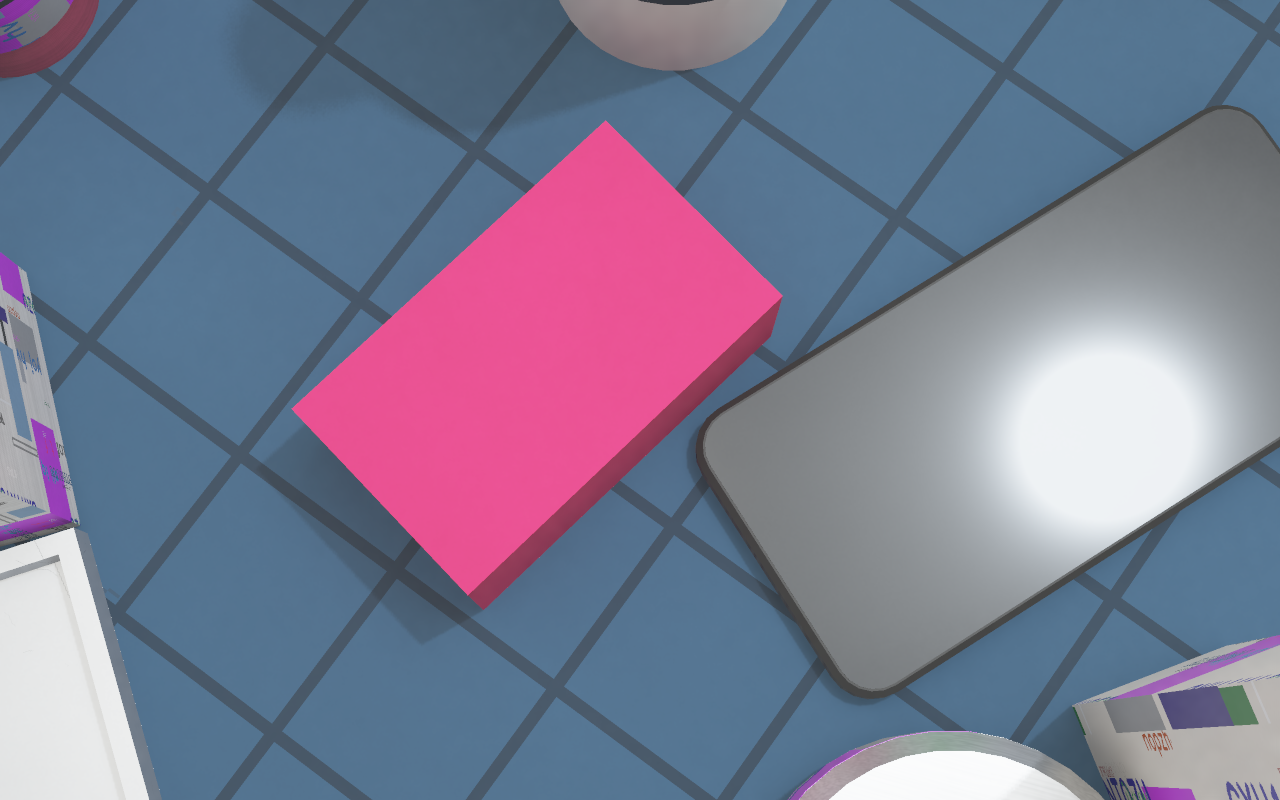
closer one? the spot at pixel 1242,657 / the phone at 1017,409 Between the spot at pixel 1242,657 and the phone at 1017,409, the one closer to the camera is the spot at pixel 1242,657.
If I'm looking through this camera, how far away is the spot at pixel 1128,257? In camera coordinates, the spot at pixel 1128,257 has a depth of 435 mm.
I'd like the distance from the camera to the block at 543,364. Measured from the camera, the block at 543,364 is 400 mm away.
What distance is there between the phone at 1017,409 and the block at 543,364? Straight-line distance, the phone at 1017,409 to the block at 543,364: 110 mm.
Guess how far the spot at pixel 1238,489 is from the lens. In this image, the depth of the spot at pixel 1238,489 is roughly 434 mm.
What's the as-the-crow-flies distance from the spot at pixel 10,353 to the spot at pixel 718,434? The estimated distance from the spot at pixel 718,434 to the spot at pixel 10,353 is 156 mm.
Distance of the spot at pixel 718,434 from the lens? The camera is separated from the spot at pixel 718,434 by 428 mm.
Now find how far the spot at pixel 1242,657 is from the spot at pixel 564,710. The real-world distance between the spot at pixel 564,710 and the spot at pixel 1242,657 is approximately 147 mm.
